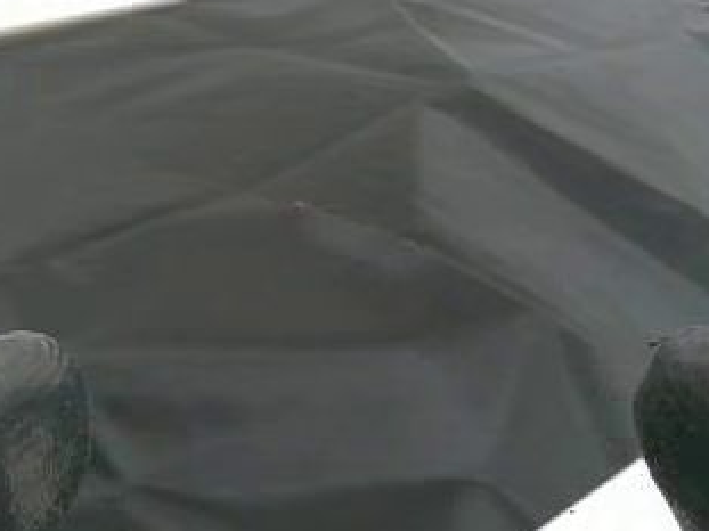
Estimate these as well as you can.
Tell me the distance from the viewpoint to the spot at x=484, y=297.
roughly 10.0 inches
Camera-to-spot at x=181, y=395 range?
roughly 8.6 inches
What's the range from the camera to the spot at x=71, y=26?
roughly 21.7 inches
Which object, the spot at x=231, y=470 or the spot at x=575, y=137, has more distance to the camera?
the spot at x=575, y=137
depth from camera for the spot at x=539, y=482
roughly 7.4 inches
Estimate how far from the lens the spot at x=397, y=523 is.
roughly 7.1 inches
